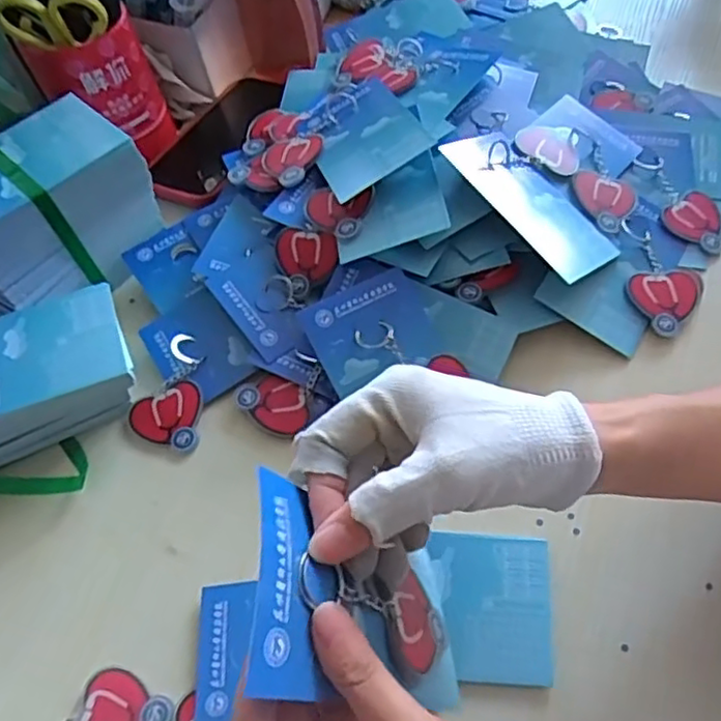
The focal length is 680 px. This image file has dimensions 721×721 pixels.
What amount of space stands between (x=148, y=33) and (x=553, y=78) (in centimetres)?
36.6

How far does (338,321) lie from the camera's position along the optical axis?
462 mm

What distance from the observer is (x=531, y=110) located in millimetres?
555

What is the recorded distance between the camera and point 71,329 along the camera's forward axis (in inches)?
18.18

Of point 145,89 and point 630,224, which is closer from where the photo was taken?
point 630,224

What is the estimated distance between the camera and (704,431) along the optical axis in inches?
12.21

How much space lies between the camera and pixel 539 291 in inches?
18.49

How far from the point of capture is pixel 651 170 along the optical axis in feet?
1.766

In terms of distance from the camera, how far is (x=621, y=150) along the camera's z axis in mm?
543

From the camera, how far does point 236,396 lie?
0.479 meters

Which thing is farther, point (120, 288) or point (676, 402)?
point (120, 288)

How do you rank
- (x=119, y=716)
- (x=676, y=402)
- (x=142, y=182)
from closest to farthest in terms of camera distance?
1. (x=676, y=402)
2. (x=119, y=716)
3. (x=142, y=182)

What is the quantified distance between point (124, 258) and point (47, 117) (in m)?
0.114

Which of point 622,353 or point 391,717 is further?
point 622,353

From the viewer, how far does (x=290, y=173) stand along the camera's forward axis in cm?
52.8

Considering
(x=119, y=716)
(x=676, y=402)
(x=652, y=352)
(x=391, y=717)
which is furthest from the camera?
(x=652, y=352)

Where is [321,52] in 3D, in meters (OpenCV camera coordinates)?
(-0.036, -0.310, 0.691)

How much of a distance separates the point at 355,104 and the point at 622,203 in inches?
8.91

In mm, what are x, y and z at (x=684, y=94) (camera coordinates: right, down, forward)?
(292, -238, 590)

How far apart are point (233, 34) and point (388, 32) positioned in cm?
15.1

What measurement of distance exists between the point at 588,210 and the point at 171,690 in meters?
0.422

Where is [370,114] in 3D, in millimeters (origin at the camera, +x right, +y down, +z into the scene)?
(10, -192, 534)

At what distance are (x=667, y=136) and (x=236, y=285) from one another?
0.381 metres
